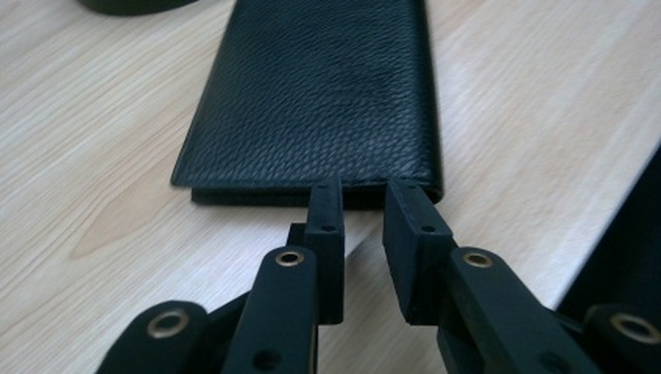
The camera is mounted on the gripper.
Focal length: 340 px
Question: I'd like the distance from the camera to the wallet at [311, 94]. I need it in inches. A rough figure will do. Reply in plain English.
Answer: Estimated at 5 inches.

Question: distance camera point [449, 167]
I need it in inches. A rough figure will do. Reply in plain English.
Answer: It's about 5 inches away.

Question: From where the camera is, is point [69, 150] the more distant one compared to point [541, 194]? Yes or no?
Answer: yes

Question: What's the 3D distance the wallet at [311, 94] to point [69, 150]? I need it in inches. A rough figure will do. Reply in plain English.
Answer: Just about 5 inches.

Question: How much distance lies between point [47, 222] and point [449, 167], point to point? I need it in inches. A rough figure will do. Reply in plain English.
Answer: Around 7 inches.

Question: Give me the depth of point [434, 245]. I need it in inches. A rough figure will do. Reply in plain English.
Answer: That's 3 inches.

